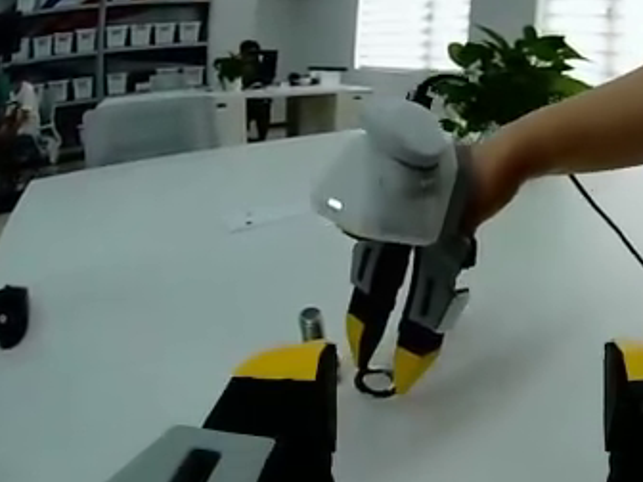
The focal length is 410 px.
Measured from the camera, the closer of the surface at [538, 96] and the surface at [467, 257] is the surface at [467, 257].
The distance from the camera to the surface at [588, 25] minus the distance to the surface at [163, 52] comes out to -2.31 m.
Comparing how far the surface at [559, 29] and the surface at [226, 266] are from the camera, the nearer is the surface at [226, 266].
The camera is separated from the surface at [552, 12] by 1.97 m.
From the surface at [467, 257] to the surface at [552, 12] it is 2.63 m.
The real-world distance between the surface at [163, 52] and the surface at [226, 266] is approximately 4.50 m.
